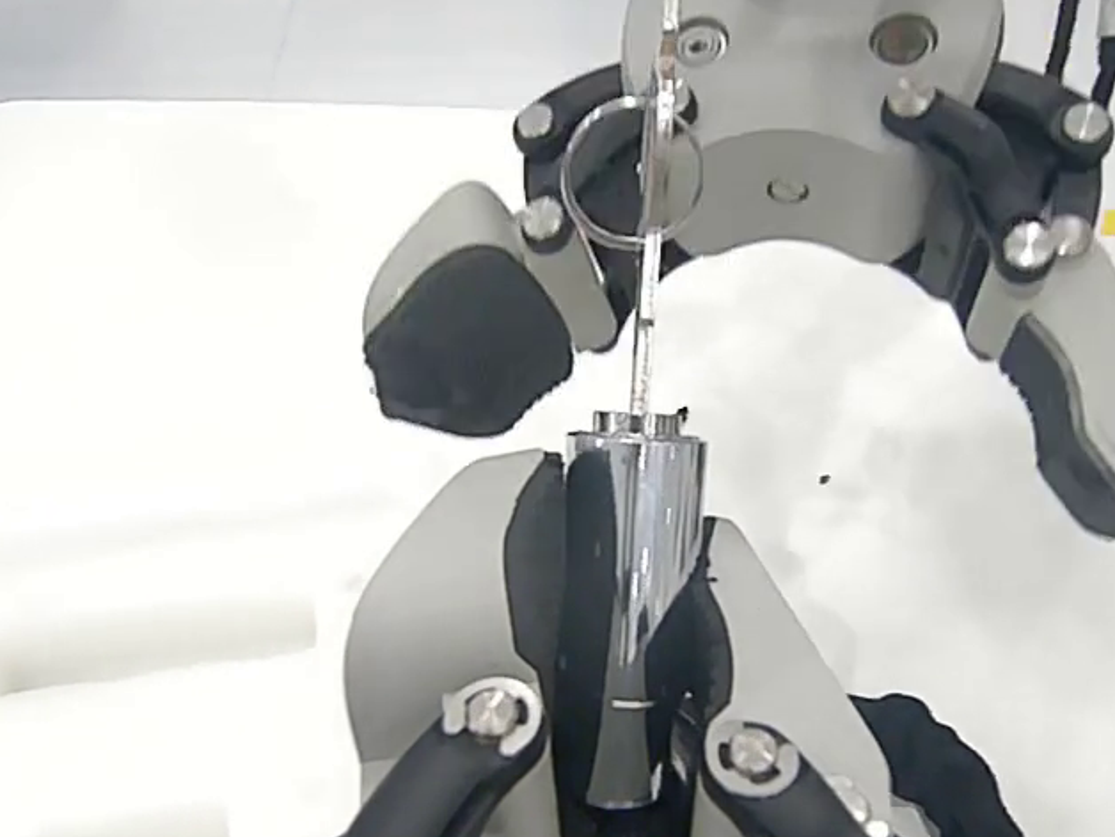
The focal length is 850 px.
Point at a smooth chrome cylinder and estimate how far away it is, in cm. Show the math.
Pixel: (631, 473)
Edge pixels: (632, 808), (636, 415)
Span in the image = sqrt((636 - 632)^2 + (808 - 415)^2) = 393 px
Real span: about 5.1 cm
Distance = focal length * real span / span in the image = 850 * 5.1 / 393 = 11.0 cm
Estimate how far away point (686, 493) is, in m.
0.108
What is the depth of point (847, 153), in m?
0.155
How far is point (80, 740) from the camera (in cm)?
24.3
